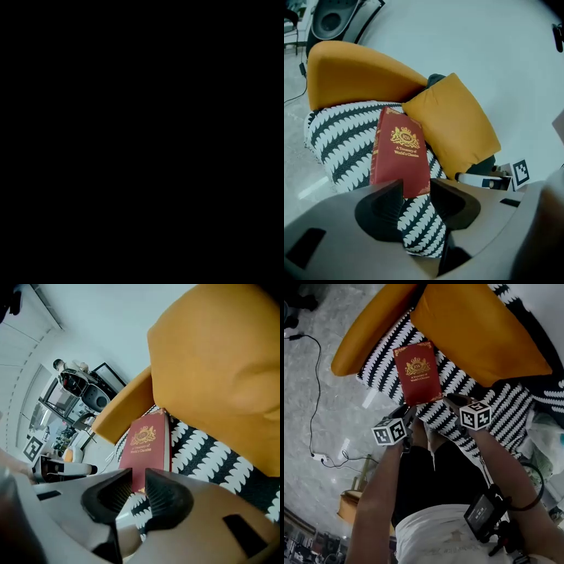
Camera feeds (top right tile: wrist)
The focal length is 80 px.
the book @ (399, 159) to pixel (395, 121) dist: 12.0 cm.
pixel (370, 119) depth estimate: 23.3 cm.
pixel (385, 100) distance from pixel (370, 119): 15.7 cm.
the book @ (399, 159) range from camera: 19.6 cm.
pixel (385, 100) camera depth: 34.0 cm.
